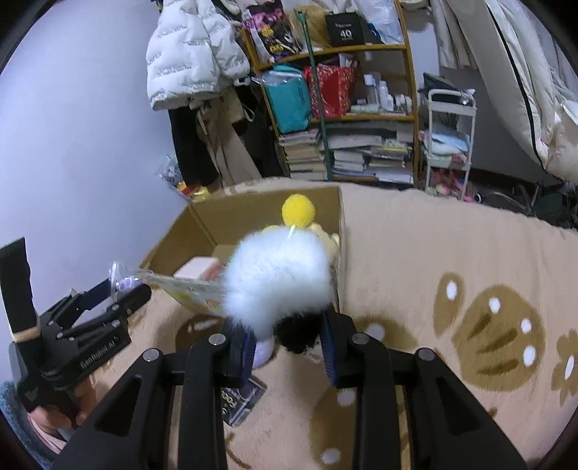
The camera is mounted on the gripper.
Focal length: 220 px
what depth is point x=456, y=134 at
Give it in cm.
Looks like 67.0 centimeters.
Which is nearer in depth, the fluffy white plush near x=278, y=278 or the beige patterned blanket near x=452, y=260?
The fluffy white plush is in front.
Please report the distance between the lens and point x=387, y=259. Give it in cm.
That's 31.0 centimeters.
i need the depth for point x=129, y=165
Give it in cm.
Close to 91.6 centimeters.
